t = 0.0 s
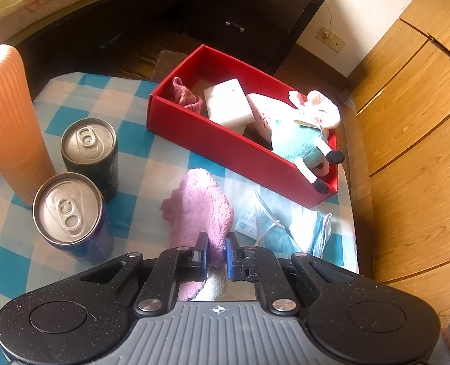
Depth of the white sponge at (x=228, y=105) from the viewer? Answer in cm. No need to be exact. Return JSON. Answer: {"result_cm": 31}
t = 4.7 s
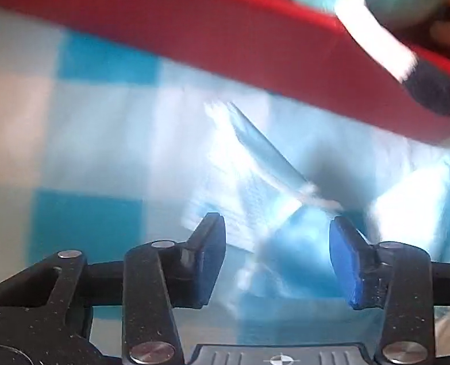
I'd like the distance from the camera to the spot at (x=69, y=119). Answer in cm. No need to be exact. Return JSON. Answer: {"result_cm": 20}
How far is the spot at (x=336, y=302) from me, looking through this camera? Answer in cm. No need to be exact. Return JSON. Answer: {"result_cm": 18}
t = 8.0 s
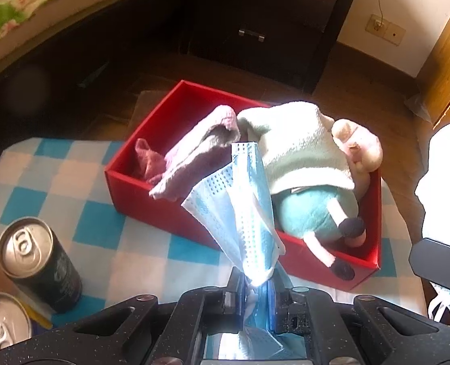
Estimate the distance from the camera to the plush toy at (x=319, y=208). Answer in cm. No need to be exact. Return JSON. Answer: {"result_cm": 24}
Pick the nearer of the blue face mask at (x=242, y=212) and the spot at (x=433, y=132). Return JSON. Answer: {"result": "blue face mask at (x=242, y=212)"}
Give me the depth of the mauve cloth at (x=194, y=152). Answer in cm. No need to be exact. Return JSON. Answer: {"result_cm": 25}
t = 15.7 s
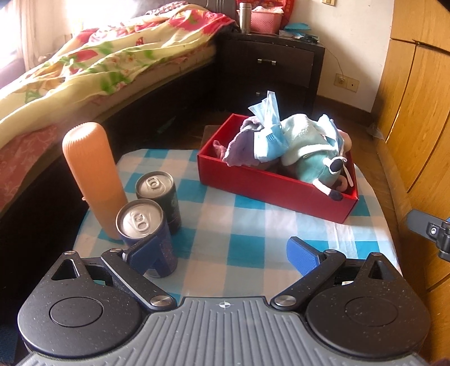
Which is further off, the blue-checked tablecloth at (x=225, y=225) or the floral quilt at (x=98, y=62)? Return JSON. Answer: {"result": "floral quilt"}
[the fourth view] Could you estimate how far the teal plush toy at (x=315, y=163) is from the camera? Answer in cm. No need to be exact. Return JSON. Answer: {"result_cm": 30}
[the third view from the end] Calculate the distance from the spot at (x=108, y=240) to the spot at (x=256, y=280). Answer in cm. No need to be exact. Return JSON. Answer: {"result_cm": 7}
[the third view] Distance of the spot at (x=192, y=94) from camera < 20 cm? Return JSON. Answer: {"result": false}
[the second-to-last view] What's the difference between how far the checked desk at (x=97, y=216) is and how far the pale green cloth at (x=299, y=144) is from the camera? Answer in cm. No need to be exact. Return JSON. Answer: {"result_cm": 7}
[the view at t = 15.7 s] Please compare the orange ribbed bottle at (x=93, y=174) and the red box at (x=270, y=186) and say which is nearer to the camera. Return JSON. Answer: {"result": "orange ribbed bottle"}
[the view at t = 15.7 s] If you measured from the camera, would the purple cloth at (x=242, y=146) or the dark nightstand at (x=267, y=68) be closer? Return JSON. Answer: {"result": "purple cloth"}
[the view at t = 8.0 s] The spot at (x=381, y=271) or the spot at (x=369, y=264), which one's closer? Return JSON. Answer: {"result": "spot at (x=369, y=264)"}
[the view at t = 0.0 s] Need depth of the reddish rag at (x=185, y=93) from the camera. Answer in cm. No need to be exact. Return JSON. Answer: {"result_cm": 28}
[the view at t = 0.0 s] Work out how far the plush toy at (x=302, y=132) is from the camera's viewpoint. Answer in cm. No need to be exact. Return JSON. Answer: {"result_cm": 27}
